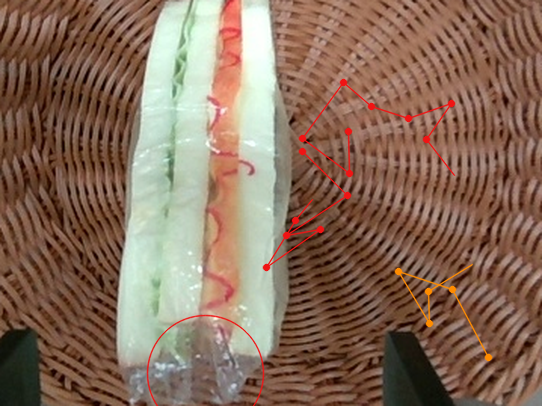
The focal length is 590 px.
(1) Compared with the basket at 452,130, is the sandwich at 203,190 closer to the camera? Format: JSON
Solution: {"answer": true}
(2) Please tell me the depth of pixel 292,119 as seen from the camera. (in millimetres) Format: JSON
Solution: {"answer_mm": 268}
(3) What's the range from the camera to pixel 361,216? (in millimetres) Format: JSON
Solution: {"answer_mm": 278}
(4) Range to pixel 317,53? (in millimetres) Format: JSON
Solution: {"answer_mm": 258}
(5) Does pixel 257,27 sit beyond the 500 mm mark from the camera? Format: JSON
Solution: {"answer": false}
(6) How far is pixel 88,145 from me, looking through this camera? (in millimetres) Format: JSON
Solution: {"answer_mm": 277}
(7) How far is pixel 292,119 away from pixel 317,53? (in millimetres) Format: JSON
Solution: {"answer_mm": 32}
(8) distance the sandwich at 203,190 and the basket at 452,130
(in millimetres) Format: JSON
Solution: {"answer_mm": 130}
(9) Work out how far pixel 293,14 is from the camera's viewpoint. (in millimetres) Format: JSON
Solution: {"answer_mm": 256}
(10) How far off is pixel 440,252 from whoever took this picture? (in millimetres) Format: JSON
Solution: {"answer_mm": 285}
